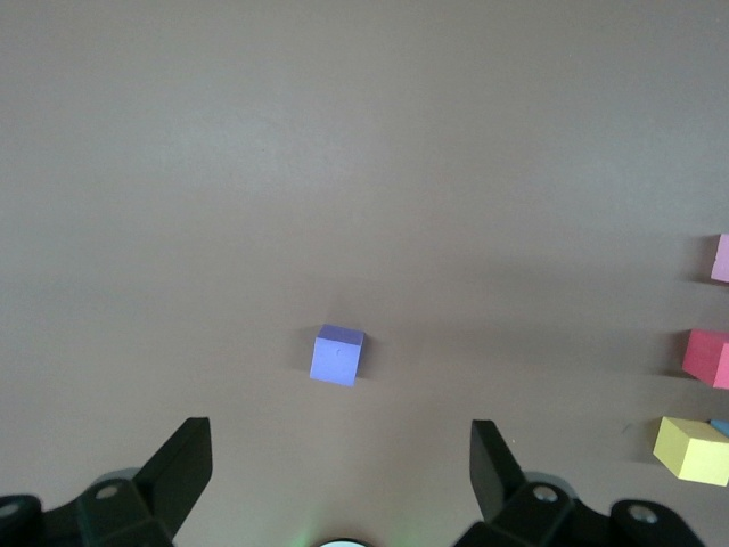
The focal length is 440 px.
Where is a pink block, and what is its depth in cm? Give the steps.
Location: (707, 353)
Endpoints: (705, 331), (705, 382)
Size in the image = 382 - 331 = 51 px
Physical size ≈ 6.7 cm
Depth = focal length * physical size / size in the image = 440 * 6.7 / 51 = 57.8 cm
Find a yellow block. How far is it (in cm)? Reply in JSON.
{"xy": [691, 449], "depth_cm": 57.4}
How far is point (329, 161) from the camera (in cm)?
60.0
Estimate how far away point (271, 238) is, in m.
0.62
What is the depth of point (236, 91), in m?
0.59
